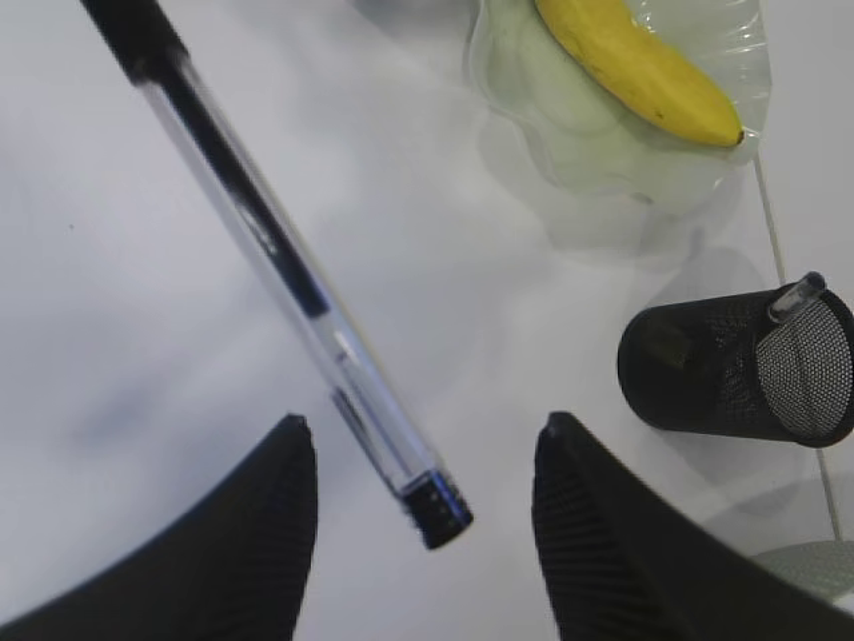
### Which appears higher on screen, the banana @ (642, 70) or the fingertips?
The banana @ (642, 70)

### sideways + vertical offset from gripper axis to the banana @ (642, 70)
Right 14.1 centimetres, up 3.1 centimetres

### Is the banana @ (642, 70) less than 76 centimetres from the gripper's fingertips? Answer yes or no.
Yes

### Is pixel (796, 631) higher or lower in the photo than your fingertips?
Lower

